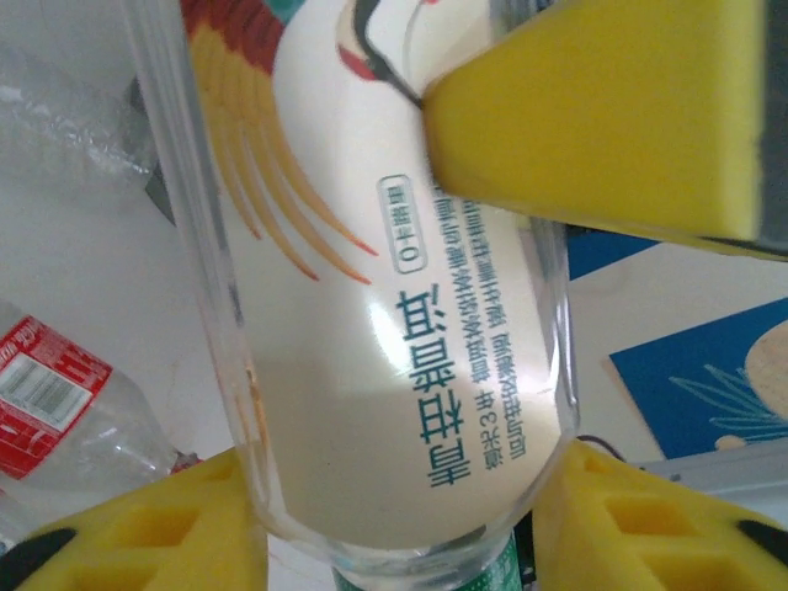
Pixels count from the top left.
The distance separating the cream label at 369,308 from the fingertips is 0.04 m.
